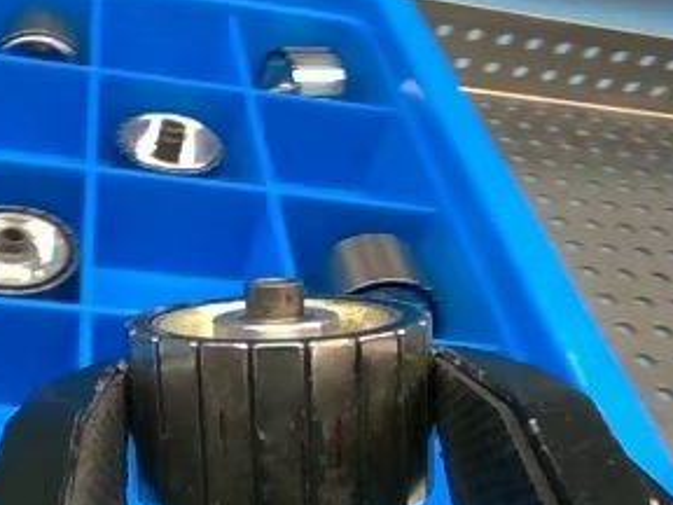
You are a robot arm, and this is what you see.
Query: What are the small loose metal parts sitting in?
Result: The compartments of a blue tray
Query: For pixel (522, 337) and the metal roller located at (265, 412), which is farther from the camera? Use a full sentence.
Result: When pixel (522, 337) and the metal roller located at (265, 412) are compared by camera distance, the farther is pixel (522, 337).
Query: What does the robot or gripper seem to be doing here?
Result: It seems to be picking up or placing a metal part in a sorting tray.
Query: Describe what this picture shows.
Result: A black gripper holds a ribbed metal cylinder over a blue divided tray with several shiny metal parts in it, beside a perforated metal surface.
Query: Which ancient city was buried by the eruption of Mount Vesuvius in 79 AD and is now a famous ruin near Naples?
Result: Pompeii
